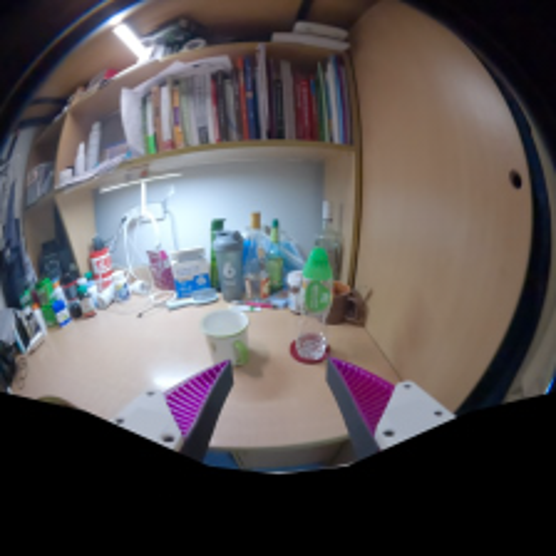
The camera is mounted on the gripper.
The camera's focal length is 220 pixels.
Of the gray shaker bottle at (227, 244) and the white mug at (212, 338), the gray shaker bottle is taller.
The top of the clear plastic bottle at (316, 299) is 23.3 cm above the table.
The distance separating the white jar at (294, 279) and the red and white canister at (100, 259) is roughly 74.4 cm.
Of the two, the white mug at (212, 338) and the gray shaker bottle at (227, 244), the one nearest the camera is the white mug.
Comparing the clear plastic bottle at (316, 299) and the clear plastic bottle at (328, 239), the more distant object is the clear plastic bottle at (328, 239).
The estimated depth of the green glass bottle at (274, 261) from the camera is 68.4 cm.
